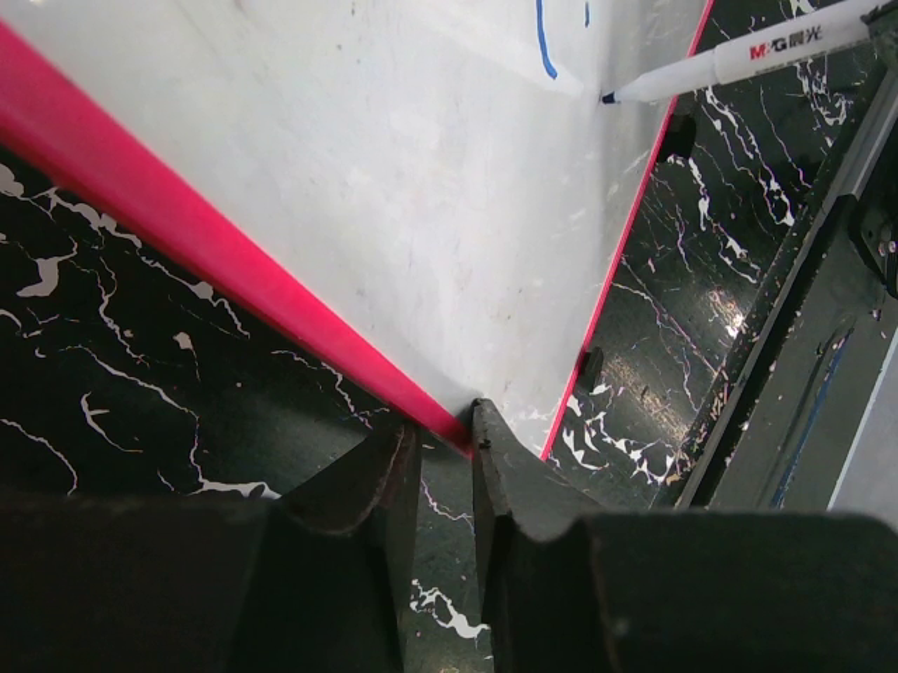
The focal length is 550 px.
[request] which way to nudge the arm for the marker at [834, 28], left or right
A: right
B: left
[reply] A: right
[request] The marker: how far in front of the fingers, along the direction the hand points?
A: 2.9 centimeters
B: 5.5 centimeters
[reply] B: 5.5 centimeters
